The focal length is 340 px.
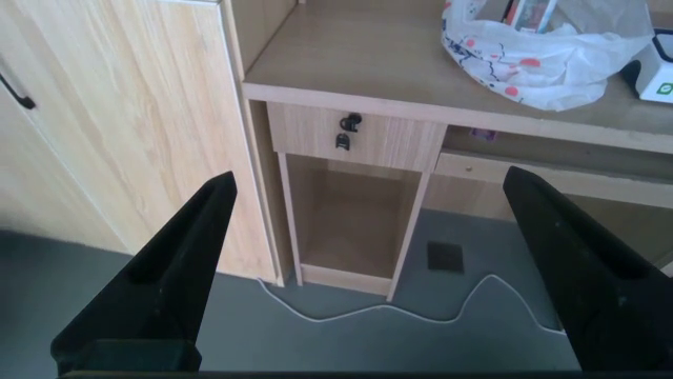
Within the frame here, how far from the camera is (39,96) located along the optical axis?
620 millimetres

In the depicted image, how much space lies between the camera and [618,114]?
510 millimetres

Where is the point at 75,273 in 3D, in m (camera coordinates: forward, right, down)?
(1.019, -0.758, 0.227)

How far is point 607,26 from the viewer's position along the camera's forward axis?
0.54m

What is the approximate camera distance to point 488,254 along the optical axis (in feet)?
3.69

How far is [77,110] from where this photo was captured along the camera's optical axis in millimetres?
627

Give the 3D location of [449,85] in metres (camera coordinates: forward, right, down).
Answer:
(0.542, 0.179, -0.170)

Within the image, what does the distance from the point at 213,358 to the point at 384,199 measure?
25.61 inches

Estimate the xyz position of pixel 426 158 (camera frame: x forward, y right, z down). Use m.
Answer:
(0.596, 0.157, -0.063)

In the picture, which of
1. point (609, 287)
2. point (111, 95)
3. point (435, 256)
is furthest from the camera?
point (435, 256)

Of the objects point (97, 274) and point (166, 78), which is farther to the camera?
point (97, 274)

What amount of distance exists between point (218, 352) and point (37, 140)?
2.082 ft

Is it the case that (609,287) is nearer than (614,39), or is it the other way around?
(609,287)

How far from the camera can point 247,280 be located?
3.397 ft

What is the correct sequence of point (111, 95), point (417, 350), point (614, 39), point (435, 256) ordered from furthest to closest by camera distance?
point (435, 256) > point (417, 350) > point (111, 95) > point (614, 39)

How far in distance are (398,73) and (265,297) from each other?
728 millimetres

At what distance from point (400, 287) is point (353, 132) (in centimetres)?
63.3

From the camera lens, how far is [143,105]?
594 millimetres

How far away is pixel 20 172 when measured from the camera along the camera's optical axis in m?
0.81

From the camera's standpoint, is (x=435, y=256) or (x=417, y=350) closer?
(x=417, y=350)

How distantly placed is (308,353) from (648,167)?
0.82m

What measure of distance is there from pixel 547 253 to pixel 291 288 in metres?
0.98

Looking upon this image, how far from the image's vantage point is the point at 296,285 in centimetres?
103.1
